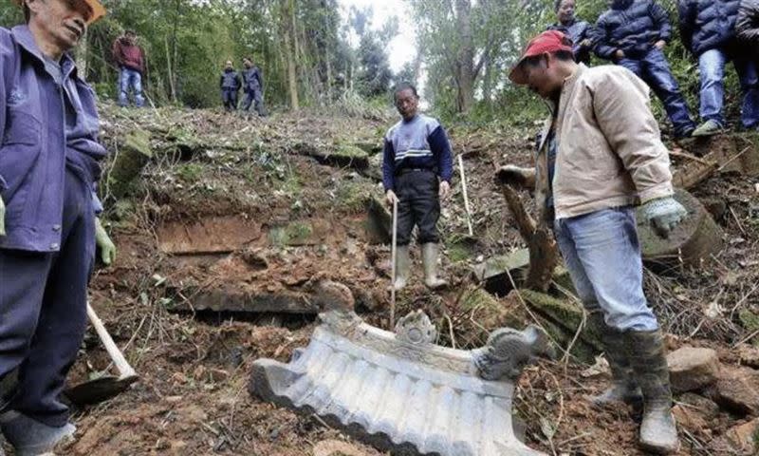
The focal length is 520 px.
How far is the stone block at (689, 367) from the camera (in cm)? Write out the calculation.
Endpoints: (668, 369), (719, 369)
True span ≈ 28.0 cm
Span in the image = 719 - 668 = 51 px
Distance from the camera = focal length * true span / span in the image = 520 * 28.0 / 51 = 285.5 cm
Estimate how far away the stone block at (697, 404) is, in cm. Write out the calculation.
Endpoints: (678, 396), (716, 416)
True span ≈ 23.0 cm
Span in the image = sqrt((716 - 678)^2 + (416 - 396)^2) = 43 px
Distance from the camera = focal length * true span / span in the image = 520 * 23.0 / 43 = 278.1 cm
